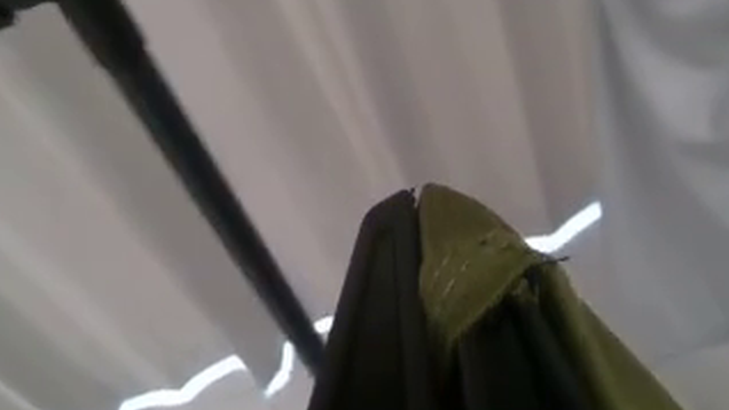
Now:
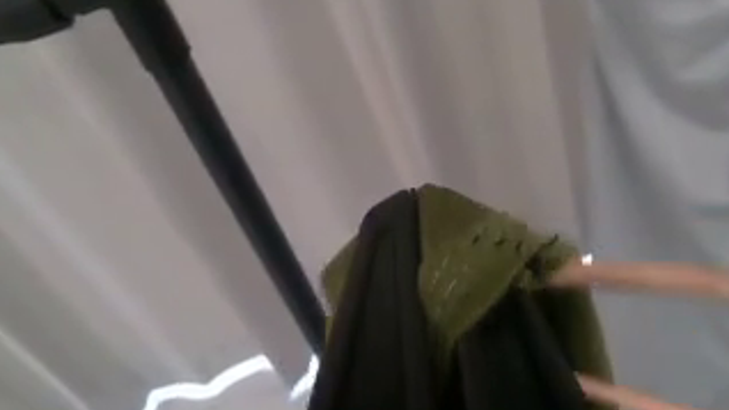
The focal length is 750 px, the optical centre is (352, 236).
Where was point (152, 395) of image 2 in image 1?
[124, 405]
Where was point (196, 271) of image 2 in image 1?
[159, 276]
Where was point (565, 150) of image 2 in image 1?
[522, 125]
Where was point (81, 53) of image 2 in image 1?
[23, 58]
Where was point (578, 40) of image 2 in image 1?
[529, 14]
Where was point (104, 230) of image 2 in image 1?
[60, 242]
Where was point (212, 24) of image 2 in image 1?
[156, 20]
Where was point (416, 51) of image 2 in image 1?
[367, 35]
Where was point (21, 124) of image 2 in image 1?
out of view
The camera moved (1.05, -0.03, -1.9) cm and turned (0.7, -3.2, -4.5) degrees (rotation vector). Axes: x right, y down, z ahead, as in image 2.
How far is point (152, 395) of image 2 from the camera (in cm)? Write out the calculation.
In image 1: (124, 405)
Lens distortion: small
Without the rotation = (124, 405) rotated by (-0.7, 3.2, 4.5) degrees = (156, 395)
Shift in x = 156 − 152 = 4 px, too small to triangulate
Depth by eye ≈ 161.0 cm
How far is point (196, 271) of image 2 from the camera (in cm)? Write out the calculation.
In image 1: (159, 276)
Lens distortion: small
Without the rotation = (159, 276) rotated by (-0.7, 3.2, 4.5) degrees = (200, 271)
Shift in x = 200 − 196 = 4 px, too small to triangulate
Depth by eye ≈ 133.8 cm
